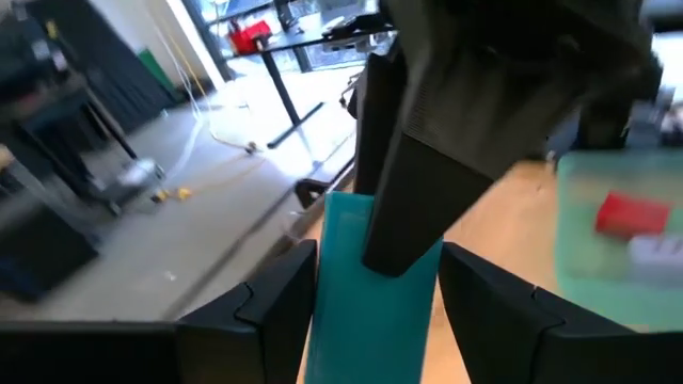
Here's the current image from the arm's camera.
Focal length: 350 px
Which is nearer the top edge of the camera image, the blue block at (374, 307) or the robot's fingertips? the robot's fingertips
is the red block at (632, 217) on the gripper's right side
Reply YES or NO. YES
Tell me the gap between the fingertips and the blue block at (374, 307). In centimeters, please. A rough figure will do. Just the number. 2
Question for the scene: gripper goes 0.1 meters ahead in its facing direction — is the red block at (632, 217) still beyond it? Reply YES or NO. YES
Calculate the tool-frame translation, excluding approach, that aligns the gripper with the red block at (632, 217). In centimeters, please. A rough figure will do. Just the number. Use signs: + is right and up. (30, -9)
